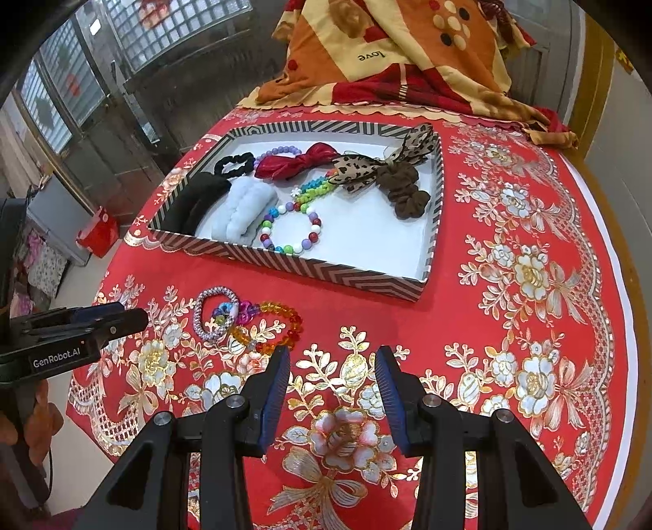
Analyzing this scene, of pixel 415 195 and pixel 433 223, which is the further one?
pixel 415 195

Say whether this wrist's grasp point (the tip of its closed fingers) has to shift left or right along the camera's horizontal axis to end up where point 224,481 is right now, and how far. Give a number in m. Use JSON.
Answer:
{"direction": "left", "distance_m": 0.027}

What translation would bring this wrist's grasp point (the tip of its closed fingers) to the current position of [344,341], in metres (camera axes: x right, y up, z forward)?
(0.012, -0.005, 0.068)

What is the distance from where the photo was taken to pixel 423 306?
0.656ft

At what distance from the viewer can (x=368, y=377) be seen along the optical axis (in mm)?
182

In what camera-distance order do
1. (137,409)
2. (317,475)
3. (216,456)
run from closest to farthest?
(216,456) < (317,475) < (137,409)

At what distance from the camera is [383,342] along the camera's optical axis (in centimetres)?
19.2

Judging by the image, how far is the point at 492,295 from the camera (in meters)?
0.19

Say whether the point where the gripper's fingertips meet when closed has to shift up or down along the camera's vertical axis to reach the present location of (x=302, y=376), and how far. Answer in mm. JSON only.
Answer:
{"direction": "down", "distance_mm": 32}

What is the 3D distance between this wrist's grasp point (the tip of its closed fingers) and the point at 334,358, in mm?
65

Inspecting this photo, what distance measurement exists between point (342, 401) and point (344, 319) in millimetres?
67

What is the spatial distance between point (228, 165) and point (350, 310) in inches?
12.06

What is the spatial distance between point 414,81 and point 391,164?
33.6 centimetres

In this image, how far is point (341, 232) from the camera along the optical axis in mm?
242

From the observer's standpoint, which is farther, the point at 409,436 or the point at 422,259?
the point at 422,259

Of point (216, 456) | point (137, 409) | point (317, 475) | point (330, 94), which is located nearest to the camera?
point (216, 456)

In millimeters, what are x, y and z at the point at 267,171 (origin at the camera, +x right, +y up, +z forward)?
(-74, 143, 276)

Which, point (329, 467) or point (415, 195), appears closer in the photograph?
point (329, 467)

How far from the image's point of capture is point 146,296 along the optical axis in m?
0.25

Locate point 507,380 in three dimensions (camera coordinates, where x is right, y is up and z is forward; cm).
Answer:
(14.6, -7.5, 15.7)

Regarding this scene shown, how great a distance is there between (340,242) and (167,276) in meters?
0.21

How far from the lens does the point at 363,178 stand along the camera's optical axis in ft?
0.84

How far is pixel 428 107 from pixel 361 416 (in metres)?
0.51

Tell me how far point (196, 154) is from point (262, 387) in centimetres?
48.0

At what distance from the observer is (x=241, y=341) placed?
206mm

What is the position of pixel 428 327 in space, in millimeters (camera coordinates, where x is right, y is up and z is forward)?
(81, -31, 192)

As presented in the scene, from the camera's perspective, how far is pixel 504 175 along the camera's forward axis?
261 millimetres
